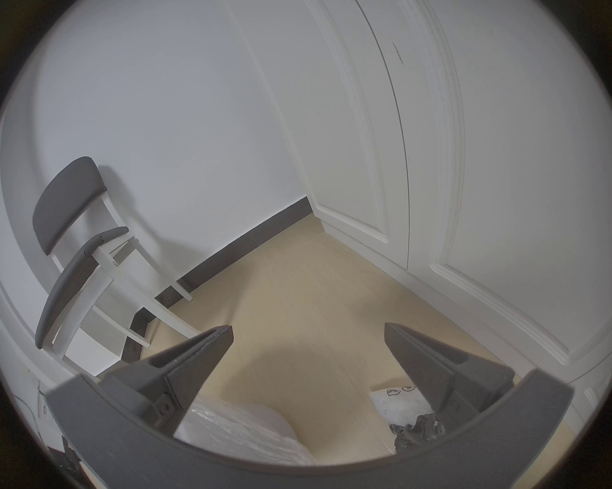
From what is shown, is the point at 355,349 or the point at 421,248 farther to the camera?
the point at 355,349

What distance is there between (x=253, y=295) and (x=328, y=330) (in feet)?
0.99

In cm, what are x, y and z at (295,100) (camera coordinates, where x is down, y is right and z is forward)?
(-31.0, -2.3, 28.2)

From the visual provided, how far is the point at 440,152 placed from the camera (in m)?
0.13

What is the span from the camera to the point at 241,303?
1.770 ft

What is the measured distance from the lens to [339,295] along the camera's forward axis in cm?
43.4

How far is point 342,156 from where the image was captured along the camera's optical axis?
11.39 inches

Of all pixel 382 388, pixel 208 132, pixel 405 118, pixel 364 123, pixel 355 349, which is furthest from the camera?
pixel 208 132

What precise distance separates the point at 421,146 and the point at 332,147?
0.609 ft

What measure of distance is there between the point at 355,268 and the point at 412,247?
23.1 cm

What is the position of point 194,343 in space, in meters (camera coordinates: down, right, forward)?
(0.046, -0.052, 0.061)

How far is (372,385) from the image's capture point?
245mm

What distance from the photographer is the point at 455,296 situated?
0.21m

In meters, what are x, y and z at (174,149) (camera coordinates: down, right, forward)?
(-0.363, -0.498, 0.462)

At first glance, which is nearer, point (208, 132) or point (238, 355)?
point (238, 355)

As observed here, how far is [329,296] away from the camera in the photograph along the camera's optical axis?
0.44 m

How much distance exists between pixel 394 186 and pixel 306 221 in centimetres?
59.6

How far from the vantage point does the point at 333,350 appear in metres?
0.33

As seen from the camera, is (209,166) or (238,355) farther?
(209,166)

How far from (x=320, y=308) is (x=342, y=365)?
0.16m

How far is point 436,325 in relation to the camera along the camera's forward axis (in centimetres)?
27.5

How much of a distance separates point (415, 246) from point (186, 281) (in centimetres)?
89.2

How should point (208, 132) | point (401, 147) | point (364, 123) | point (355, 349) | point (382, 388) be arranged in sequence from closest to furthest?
point (401, 147) → point (364, 123) → point (382, 388) → point (355, 349) → point (208, 132)
